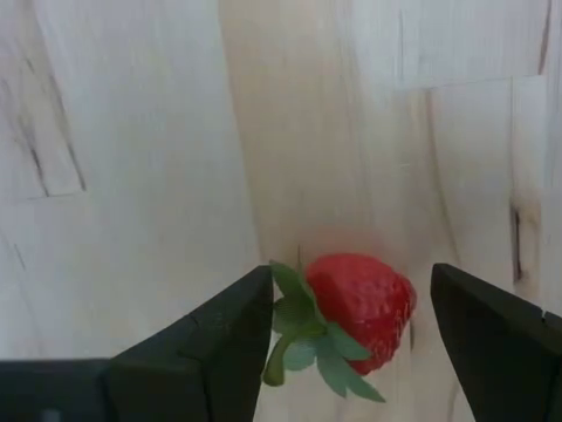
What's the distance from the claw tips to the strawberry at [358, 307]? 0.9 cm
